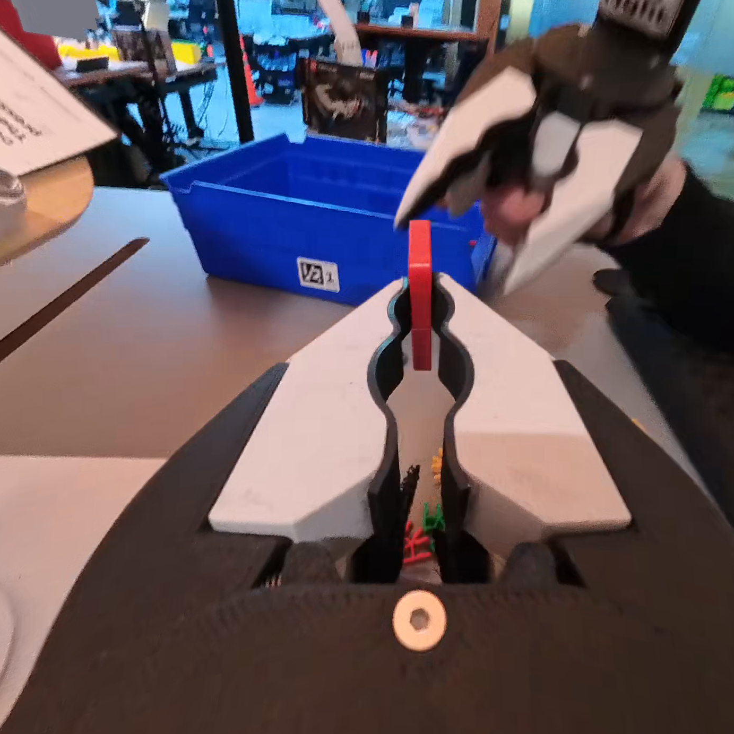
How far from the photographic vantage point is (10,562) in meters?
0.24

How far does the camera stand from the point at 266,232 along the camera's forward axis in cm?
38.8

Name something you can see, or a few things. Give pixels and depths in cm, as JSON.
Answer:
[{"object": "grey bench", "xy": [135, 338], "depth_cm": 38.2}, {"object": "blue bin", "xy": [267, 223], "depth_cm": 38.0}]

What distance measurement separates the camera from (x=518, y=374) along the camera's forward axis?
0.09 metres

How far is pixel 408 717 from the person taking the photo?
0.150 feet

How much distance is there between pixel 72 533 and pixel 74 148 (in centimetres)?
19.2

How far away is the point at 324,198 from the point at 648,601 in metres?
0.57

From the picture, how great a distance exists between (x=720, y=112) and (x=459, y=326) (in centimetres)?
449.7

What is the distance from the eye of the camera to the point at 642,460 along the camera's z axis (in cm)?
6.9

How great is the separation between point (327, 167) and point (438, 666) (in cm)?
56.6

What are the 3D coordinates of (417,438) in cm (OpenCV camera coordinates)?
(3.7, 4.7, 29.5)

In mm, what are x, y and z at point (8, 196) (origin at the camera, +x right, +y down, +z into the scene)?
(-119, -59, 157)

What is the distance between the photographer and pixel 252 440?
81mm

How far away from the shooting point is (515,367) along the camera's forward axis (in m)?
0.09

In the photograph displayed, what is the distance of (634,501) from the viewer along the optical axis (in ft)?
0.21
